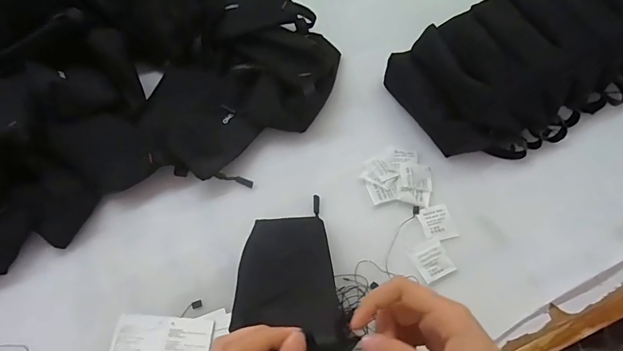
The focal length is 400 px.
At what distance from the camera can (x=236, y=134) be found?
524 mm

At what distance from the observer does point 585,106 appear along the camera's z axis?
543 mm

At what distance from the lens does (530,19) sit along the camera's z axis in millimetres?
527

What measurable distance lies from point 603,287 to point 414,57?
0.357 meters

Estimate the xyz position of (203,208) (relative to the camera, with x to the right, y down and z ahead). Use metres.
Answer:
(-0.135, 0.041, 0.498)

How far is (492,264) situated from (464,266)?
0.031m

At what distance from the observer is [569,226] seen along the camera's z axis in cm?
47.3

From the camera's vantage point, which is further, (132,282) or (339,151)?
(339,151)

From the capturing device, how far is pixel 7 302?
17.50 inches

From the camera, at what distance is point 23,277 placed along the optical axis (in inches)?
18.12

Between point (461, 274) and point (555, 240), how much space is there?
12.2 cm

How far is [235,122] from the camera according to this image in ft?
1.743

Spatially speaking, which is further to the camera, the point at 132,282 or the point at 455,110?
the point at 455,110

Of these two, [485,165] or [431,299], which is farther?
[485,165]

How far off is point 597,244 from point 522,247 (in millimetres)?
88

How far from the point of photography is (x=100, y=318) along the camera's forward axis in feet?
1.437

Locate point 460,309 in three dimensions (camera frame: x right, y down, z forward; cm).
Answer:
(10.2, 9.1, 27.2)

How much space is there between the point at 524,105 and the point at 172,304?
0.484m

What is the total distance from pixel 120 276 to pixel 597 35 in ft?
2.167

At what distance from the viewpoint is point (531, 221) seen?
18.67 inches

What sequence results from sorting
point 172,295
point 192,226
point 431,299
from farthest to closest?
1. point 192,226
2. point 172,295
3. point 431,299

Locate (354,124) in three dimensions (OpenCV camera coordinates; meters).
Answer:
(0.059, -0.071, 0.554)

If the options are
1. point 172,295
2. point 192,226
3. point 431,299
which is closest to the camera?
point 431,299
